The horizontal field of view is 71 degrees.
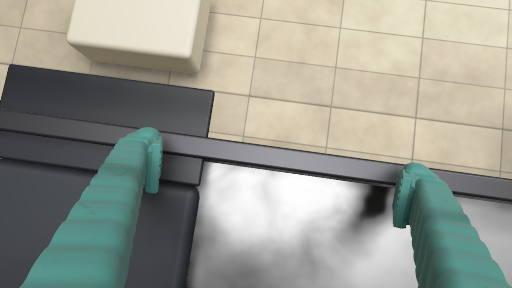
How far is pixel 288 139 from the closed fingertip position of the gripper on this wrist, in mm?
993

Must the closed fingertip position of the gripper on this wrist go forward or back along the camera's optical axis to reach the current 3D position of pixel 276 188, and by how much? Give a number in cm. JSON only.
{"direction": "forward", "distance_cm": 5.1}

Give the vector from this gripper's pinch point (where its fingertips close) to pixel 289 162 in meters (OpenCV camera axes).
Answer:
(0.012, -0.007, 0.016)

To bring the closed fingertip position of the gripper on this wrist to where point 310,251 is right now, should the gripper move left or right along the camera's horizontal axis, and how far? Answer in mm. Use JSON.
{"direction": "right", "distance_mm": 34}

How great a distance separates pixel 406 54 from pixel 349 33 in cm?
22.0

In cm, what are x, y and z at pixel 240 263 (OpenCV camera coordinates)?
(-1.5, 11.4, 34.4)

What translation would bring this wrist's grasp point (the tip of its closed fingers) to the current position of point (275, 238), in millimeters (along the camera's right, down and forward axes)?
(1, 67, 45)

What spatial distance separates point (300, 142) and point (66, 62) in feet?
3.012

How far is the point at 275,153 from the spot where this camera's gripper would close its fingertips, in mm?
23

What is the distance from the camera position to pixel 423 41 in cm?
132.3

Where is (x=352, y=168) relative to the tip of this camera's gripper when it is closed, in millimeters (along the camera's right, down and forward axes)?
(66, -2, 14)

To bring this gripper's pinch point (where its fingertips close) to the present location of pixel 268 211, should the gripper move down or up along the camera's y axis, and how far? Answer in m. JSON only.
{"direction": "down", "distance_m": 0.042}

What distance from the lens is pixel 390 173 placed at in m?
0.314

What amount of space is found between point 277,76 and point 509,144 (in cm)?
84.6

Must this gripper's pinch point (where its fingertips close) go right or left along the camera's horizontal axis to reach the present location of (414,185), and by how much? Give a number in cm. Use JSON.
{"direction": "right", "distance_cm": 9.3}

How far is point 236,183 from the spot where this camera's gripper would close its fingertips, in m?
0.066

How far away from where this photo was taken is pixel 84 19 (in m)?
1.179

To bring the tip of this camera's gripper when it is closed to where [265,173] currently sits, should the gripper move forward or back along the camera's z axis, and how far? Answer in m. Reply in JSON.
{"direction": "forward", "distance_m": 0.053}

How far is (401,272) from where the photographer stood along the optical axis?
33.9 centimetres

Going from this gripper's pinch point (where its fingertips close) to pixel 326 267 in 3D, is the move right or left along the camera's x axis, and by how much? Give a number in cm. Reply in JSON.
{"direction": "right", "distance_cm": 4.9}
